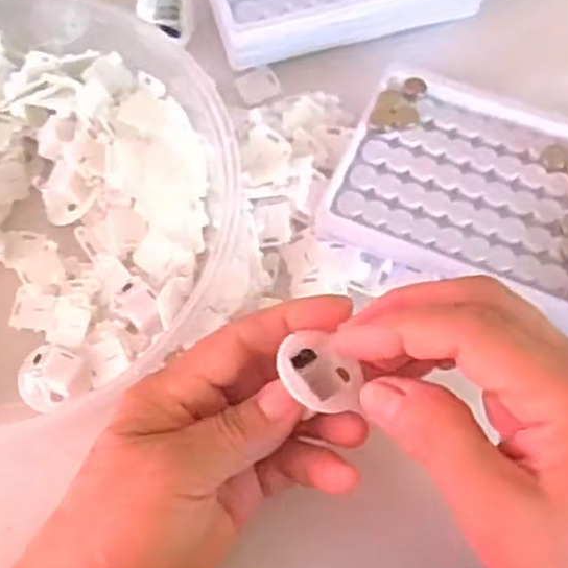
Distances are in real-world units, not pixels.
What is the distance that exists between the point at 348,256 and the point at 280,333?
0.090m

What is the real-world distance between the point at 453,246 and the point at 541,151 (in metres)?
0.065

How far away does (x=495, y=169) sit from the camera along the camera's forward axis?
37.2 centimetres

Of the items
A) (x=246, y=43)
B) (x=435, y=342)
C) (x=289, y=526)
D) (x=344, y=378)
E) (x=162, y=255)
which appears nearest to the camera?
(x=435, y=342)

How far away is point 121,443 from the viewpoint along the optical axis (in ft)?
0.822

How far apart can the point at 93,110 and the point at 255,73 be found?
0.092 meters

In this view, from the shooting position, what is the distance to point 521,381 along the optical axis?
0.231m

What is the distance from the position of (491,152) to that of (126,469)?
0.756 ft

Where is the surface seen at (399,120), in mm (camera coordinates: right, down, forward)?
(51, -73, 377)

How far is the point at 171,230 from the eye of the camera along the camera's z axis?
0.342 meters

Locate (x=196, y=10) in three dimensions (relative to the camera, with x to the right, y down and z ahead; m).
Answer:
(-0.049, -0.140, 0.419)

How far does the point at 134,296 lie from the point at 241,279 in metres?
0.049

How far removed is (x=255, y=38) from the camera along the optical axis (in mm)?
389

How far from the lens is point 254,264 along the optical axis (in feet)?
1.121

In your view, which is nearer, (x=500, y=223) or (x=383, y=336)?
(x=383, y=336)

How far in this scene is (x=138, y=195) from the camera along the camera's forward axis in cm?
34.2

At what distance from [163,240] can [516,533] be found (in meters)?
0.194

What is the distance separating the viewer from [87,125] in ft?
1.165

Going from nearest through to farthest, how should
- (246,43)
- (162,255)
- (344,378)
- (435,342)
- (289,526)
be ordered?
1. (435,342)
2. (344,378)
3. (289,526)
4. (162,255)
5. (246,43)

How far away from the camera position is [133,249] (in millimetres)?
344

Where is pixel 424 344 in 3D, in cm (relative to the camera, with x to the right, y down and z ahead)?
(4.3, 2.0, 24.1)

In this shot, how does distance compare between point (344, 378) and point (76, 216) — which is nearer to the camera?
point (344, 378)

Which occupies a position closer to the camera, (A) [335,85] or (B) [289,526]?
(B) [289,526]
